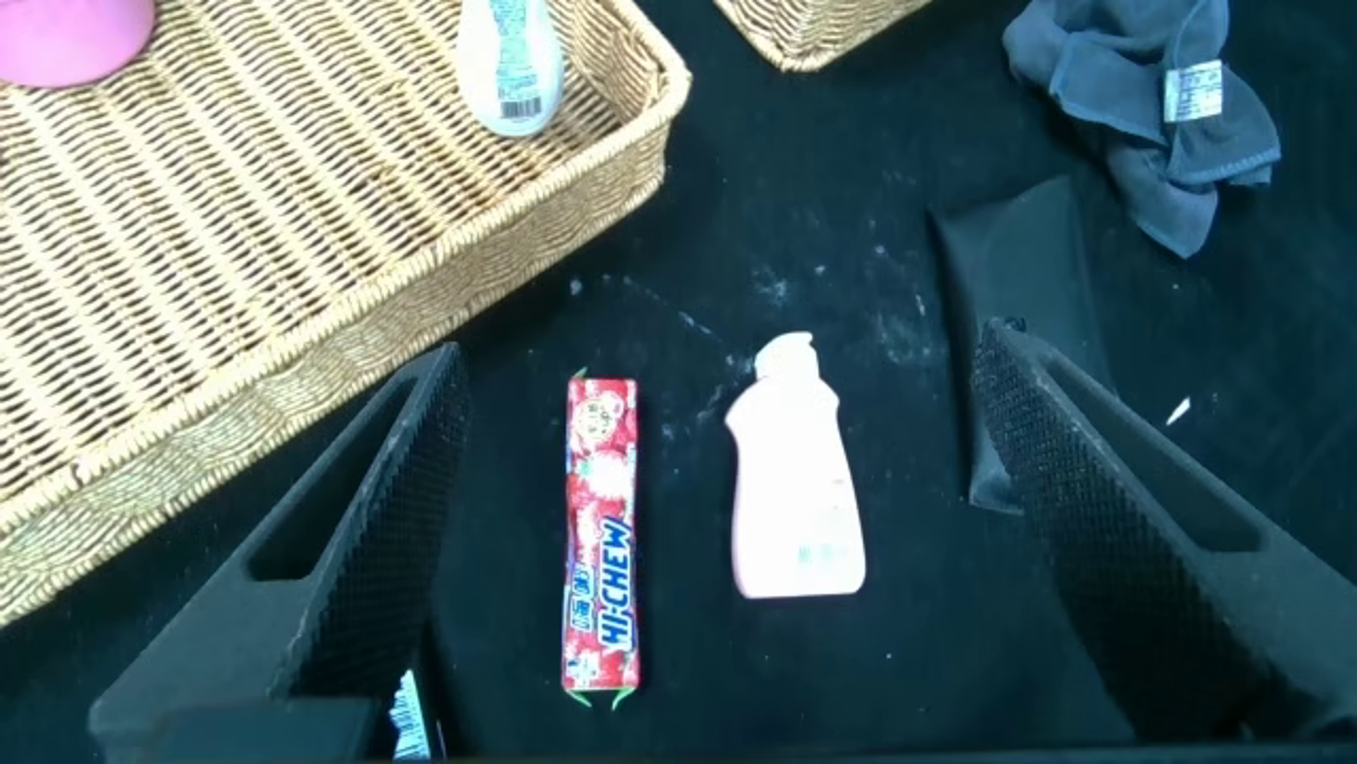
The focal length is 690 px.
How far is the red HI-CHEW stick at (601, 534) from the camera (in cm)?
27.8
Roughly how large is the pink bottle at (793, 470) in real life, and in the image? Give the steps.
Physical size ~ 11.5 cm
Endpoints: (787, 334), (800, 594)
Apparent size = sqrt((800 - 787)**2 + (594 - 334)**2) = 260 px
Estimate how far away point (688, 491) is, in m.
0.308
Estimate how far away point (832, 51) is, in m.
0.391
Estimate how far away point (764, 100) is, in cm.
38.4
